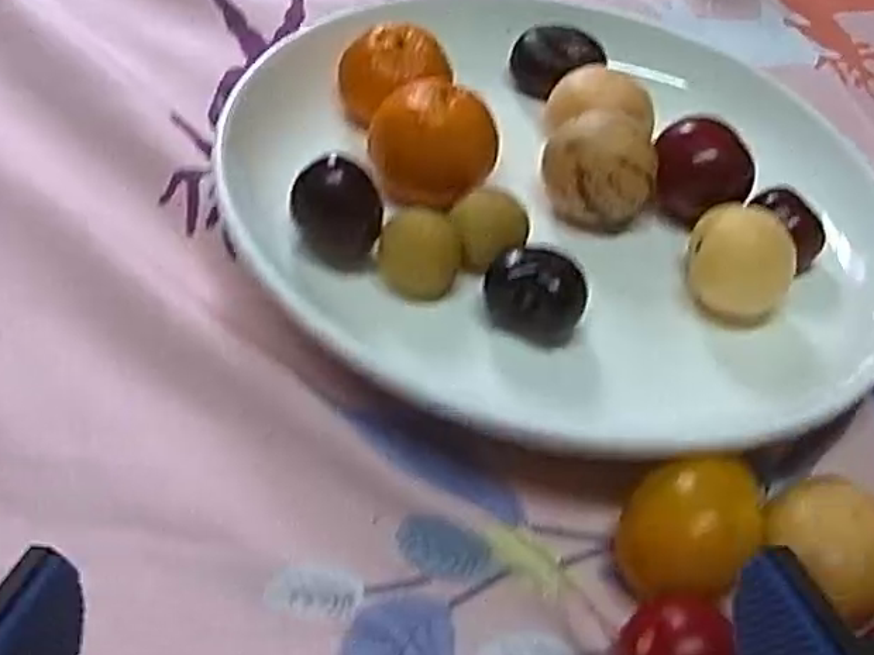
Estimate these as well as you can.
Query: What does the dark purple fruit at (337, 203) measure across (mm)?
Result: 28
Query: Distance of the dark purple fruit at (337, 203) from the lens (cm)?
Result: 26.6
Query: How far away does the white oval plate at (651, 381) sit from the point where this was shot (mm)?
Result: 264
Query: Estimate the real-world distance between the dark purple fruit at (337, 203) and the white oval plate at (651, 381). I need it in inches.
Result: 4.4
